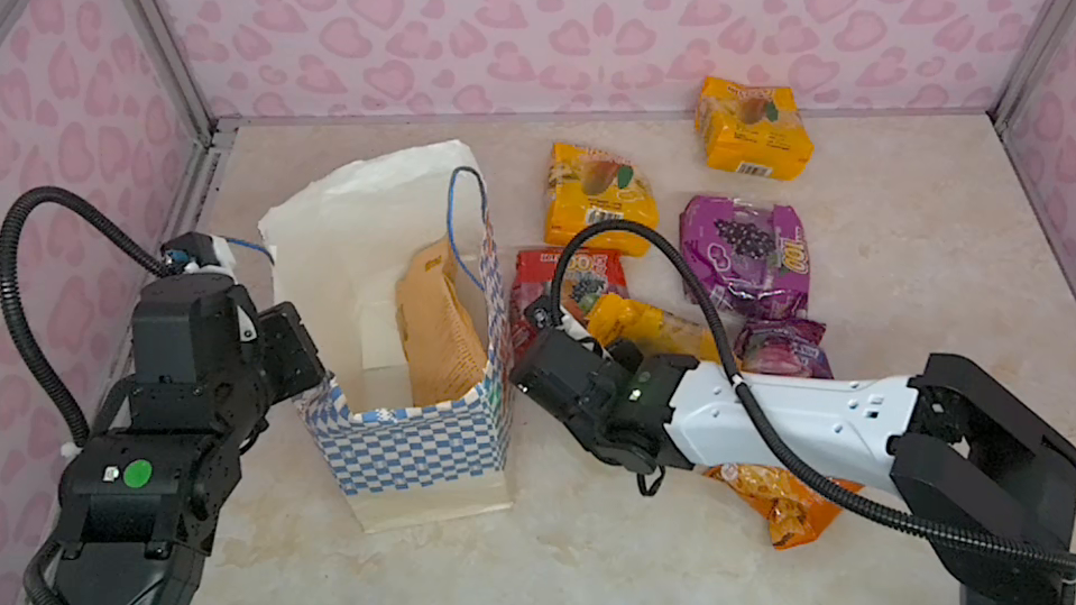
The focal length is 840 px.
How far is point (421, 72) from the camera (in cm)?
120.0
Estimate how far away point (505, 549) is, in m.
0.851
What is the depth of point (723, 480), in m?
0.872
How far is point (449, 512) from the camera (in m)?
0.866
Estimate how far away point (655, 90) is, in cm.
121.7
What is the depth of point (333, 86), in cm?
121.8
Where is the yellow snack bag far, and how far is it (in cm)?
(743, 127), 110.9 cm
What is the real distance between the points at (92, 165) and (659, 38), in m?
0.734
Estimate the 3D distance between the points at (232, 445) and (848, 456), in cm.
38.1
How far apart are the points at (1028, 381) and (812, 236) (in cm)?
29.5
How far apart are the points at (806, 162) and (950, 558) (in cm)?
69.0
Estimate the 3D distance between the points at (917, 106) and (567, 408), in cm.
83.8
